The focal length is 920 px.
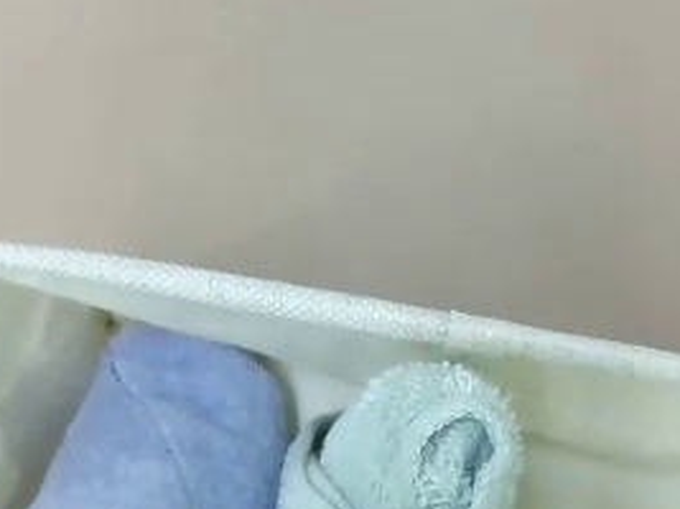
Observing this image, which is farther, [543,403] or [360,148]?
[360,148]

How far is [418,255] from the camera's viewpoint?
34.6 cm

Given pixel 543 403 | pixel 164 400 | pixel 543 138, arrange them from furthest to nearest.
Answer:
pixel 543 138
pixel 164 400
pixel 543 403

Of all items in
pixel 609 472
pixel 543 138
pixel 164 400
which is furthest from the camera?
pixel 543 138

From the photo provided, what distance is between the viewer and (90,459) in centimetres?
27.3

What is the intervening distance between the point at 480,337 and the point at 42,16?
27.0 centimetres

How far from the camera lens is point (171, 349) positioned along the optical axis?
0.993 feet

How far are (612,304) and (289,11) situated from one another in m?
0.17

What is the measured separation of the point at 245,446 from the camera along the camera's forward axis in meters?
0.29

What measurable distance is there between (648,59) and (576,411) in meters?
0.17

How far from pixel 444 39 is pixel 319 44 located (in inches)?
1.95

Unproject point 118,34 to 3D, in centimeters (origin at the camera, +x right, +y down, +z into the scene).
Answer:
(-9.3, -9.3, 37.4)

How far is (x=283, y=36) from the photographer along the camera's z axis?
1.201 ft

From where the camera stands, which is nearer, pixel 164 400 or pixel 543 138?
pixel 164 400

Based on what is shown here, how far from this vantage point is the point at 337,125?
14.07 inches

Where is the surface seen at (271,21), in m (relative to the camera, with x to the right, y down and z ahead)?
(-0.028, -0.095, 0.368)

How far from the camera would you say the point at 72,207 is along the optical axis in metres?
0.36

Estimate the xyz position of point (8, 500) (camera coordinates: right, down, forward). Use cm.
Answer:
(-11.1, 8.0, 28.8)

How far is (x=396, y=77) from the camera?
358 millimetres

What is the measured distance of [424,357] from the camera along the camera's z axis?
8.39 inches

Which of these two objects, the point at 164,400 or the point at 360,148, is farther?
the point at 360,148

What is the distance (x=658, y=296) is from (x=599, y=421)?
0.303 ft

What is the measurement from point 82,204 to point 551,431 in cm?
20.2
